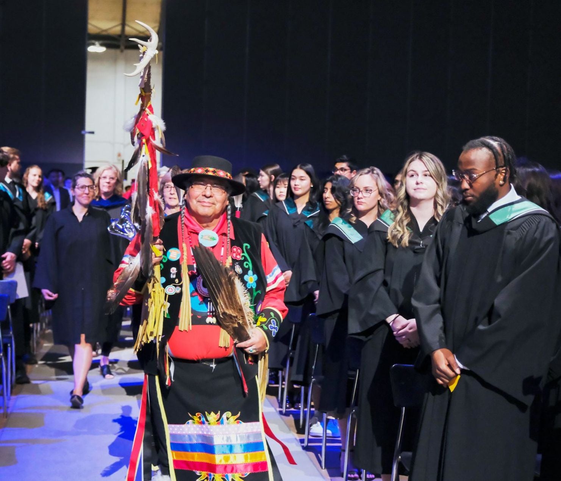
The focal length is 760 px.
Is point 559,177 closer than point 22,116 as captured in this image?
Yes

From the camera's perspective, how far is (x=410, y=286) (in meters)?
4.16

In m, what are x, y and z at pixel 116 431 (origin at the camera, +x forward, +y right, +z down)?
(5.91, -1.27, 1.48)

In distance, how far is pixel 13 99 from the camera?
45.5 ft

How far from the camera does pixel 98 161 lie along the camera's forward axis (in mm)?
15906

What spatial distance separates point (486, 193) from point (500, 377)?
77 centimetres

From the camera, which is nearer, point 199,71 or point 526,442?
point 526,442

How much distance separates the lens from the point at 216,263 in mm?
3492

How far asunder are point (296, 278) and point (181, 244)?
281cm

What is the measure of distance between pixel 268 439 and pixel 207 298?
2.52 metres

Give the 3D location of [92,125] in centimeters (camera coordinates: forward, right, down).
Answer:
(1588, -390, -238)

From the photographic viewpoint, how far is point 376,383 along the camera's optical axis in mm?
4223

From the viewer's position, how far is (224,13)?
14.1 m

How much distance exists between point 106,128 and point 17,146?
92.5 inches

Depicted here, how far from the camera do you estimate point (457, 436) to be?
3115 mm

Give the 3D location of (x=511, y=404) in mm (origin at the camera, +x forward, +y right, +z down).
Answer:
(3107, 938, 667)

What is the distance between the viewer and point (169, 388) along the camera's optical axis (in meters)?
3.67

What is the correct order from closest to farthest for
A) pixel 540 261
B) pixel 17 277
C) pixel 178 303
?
pixel 540 261
pixel 178 303
pixel 17 277

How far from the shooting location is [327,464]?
5230 millimetres

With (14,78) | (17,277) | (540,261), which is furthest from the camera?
(14,78)

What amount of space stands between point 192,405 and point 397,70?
11903 mm

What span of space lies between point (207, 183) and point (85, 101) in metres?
11.2

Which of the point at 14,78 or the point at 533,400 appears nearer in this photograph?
the point at 533,400
